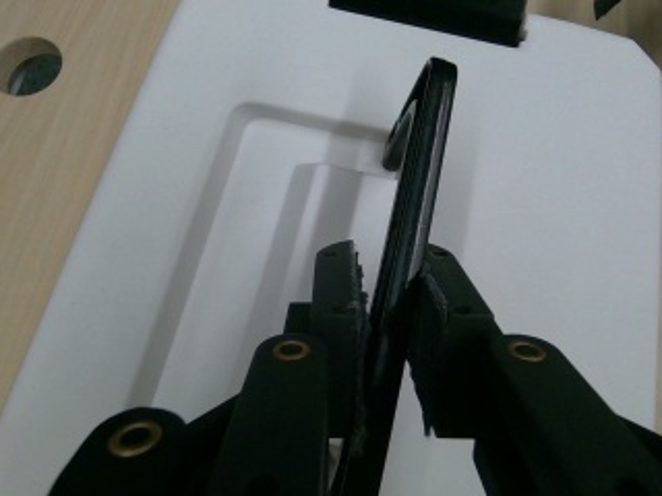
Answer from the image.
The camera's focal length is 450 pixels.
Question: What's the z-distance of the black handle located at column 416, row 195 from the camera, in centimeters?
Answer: 9.2 centimeters

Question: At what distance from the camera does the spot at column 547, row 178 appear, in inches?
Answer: 5.5 inches

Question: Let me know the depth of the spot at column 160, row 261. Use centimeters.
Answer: 12.4 centimeters

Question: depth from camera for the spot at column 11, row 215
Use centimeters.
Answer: 29.4 centimeters

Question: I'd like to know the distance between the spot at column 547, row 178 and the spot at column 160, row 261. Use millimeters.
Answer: 119 millimeters

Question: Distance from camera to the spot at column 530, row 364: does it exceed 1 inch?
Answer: yes

